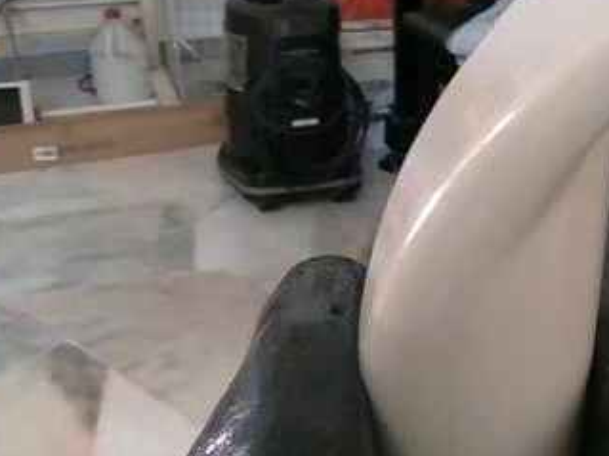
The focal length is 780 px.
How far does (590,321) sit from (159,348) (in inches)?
48.24

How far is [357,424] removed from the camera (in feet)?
0.205

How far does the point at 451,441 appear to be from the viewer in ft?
0.206

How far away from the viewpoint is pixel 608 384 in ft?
0.204

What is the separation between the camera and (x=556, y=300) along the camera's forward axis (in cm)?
5.8

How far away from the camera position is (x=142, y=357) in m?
1.224

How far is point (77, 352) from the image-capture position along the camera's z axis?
124.5cm

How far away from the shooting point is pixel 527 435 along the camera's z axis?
63mm

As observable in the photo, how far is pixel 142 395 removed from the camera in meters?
1.151

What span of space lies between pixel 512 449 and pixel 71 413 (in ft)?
3.759

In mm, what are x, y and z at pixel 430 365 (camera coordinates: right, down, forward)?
(10, 11, 60)

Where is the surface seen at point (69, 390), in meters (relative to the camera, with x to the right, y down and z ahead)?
(-0.347, 0.243, 1.166)

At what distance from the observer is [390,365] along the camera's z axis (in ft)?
0.205

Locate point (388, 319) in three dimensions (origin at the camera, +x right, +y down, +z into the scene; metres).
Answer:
(0.007, 0.007, 0.061)
